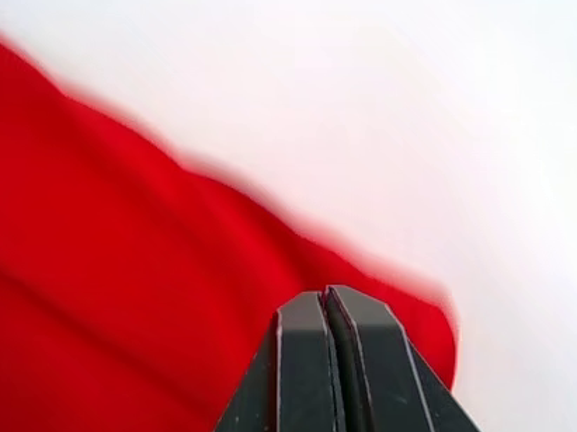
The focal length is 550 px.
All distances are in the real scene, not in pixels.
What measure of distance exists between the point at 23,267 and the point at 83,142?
0.125 feet

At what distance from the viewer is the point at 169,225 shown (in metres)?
0.14

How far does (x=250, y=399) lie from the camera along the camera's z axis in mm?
65

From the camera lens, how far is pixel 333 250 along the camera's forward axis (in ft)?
0.49

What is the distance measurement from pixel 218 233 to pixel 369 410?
0.08 m

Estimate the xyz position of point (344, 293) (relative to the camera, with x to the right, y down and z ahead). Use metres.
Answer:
(0.009, 0.012, 0.083)

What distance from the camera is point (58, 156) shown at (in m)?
0.14

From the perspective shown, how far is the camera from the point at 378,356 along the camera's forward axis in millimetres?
68

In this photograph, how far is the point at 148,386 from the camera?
0.11m

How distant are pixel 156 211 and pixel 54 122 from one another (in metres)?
0.04

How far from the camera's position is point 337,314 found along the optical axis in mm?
78

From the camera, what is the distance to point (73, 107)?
15.3 centimetres

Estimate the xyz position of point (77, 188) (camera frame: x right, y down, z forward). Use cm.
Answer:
(-5.3, -0.7, 14.0)

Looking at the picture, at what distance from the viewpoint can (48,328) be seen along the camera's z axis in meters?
0.12

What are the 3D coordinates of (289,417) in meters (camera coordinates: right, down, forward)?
(0.000, 0.023, 0.060)

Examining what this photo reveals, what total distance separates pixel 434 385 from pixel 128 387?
0.07 m
